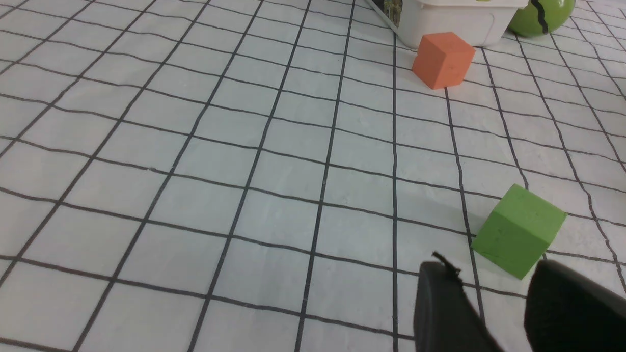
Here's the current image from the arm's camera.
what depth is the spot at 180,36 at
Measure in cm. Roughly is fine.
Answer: The camera is 42 cm from the spot at 180,36.
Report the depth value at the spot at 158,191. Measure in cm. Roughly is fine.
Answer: Close to 28 cm.
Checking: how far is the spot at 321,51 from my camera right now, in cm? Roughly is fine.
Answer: The camera is 45 cm from the spot at 321,51.
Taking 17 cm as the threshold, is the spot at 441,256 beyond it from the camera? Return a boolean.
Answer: True
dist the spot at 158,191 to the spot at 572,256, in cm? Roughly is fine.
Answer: I'd say 27 cm.
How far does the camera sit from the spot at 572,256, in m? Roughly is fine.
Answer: Its depth is about 0.30 m.
